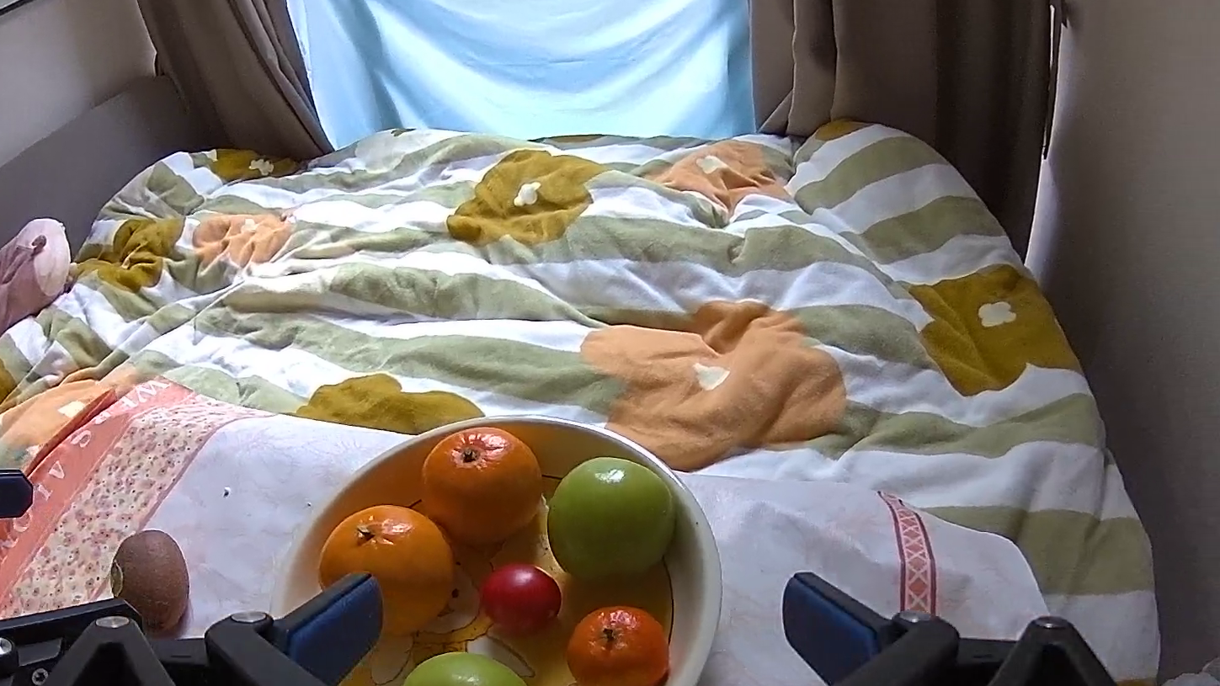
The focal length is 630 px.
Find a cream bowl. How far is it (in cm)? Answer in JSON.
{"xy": [700, 578], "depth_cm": 24.9}
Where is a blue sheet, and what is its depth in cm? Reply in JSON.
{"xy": [527, 23], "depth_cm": 123.1}
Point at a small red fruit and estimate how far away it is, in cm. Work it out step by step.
Pixel: (520, 597)
Endpoints: (481, 602), (562, 598)
Size in pixels = √((562 − 481)² + (602 − 598)²) = 81 px
True size ≈ 3.5 cm
Distance from the camera = focal length × true size ÷ size in pixels = 630 × 3.5 ÷ 81 = 27.2 cm
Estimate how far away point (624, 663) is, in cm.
22.3
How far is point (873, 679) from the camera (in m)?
0.071
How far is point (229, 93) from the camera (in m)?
1.301
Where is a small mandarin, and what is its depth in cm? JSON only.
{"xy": [617, 651], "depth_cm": 22.5}
